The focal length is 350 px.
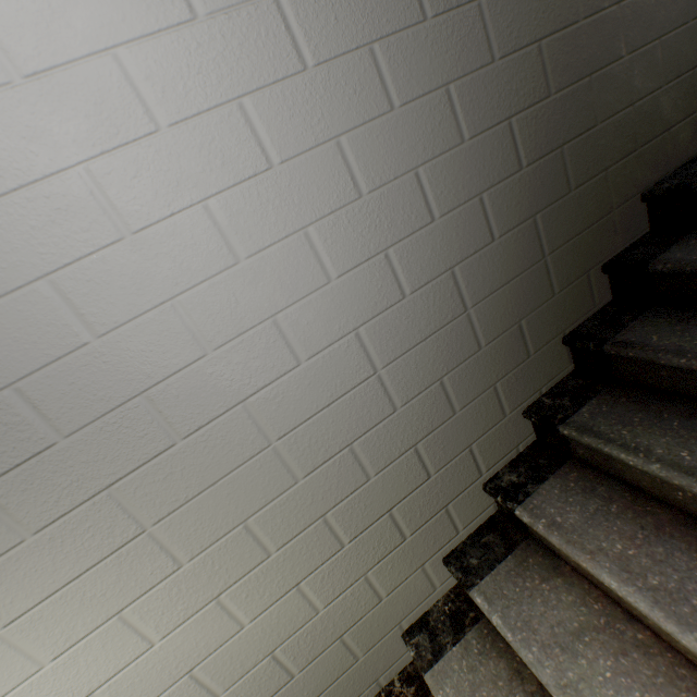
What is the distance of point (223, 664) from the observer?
114 centimetres

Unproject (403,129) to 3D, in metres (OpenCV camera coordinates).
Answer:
(0.16, -0.64, 1.02)

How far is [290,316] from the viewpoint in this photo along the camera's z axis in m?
1.00

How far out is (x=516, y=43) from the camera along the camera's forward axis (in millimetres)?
1109

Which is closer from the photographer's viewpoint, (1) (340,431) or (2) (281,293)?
(2) (281,293)

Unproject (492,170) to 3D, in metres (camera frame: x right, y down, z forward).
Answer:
(0.48, -0.60, 1.17)

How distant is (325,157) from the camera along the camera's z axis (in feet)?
3.14

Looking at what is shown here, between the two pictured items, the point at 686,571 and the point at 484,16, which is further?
the point at 484,16

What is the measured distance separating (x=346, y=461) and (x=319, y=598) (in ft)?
1.72

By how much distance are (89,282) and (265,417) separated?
21.7 inches

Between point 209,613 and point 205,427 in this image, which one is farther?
point 209,613

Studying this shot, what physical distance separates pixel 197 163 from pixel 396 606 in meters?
1.67

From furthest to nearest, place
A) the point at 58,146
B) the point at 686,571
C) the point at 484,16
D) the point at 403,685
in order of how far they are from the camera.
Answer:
the point at 403,685 → the point at 484,16 → the point at 686,571 → the point at 58,146

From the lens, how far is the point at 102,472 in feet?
2.95

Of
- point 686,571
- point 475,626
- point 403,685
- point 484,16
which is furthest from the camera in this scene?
point 403,685

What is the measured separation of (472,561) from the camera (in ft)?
4.51

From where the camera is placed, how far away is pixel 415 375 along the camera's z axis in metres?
1.21

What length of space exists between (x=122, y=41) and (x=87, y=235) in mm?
420

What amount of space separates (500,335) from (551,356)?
1.02ft

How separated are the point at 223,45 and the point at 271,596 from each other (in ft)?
5.18

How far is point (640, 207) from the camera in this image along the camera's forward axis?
1484mm

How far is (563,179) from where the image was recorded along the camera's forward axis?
1292 millimetres

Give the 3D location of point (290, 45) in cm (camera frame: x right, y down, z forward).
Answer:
(-15, -76, 87)
